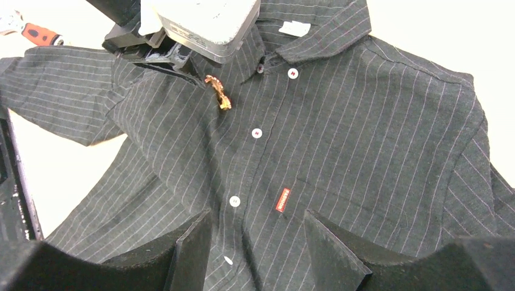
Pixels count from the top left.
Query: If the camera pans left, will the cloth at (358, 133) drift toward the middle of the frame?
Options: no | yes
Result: no
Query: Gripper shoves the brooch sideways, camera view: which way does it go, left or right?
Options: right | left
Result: left
